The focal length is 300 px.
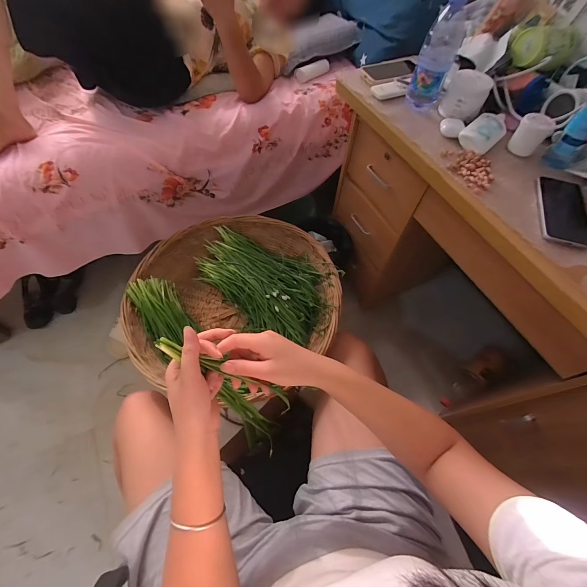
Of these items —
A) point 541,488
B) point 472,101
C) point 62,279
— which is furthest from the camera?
point 62,279

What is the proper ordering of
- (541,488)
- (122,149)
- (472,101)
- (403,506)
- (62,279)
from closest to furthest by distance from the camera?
(403,506) < (472,101) < (541,488) < (122,149) < (62,279)

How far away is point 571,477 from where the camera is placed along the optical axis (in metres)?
0.649

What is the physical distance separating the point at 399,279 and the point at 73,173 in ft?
4.497

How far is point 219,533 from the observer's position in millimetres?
353

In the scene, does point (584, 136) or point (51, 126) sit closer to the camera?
point (584, 136)

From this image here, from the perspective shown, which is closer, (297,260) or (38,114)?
(297,260)

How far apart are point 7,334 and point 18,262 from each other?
476mm

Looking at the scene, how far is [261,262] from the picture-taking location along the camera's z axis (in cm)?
74.5

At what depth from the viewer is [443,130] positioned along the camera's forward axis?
61.2cm

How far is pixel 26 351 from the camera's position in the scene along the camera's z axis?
113.3 centimetres

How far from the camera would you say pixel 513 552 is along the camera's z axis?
0.246 meters

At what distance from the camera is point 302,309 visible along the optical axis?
2.278 ft

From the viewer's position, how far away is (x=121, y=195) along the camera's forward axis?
0.872 metres

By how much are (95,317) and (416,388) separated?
52.68 inches

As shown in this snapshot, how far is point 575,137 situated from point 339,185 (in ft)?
2.013

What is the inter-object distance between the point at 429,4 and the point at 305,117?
449mm

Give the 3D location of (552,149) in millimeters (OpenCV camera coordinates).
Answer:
(502, -279, 572)

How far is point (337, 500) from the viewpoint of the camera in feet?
1.594

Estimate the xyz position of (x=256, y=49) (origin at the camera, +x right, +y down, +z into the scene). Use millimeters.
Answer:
(-125, -830, 1005)

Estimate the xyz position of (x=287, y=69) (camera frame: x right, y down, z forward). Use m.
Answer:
(-0.021, -0.786, 1.034)

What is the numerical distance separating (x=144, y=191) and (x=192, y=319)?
463 mm

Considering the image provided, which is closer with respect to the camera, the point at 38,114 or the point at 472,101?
the point at 472,101
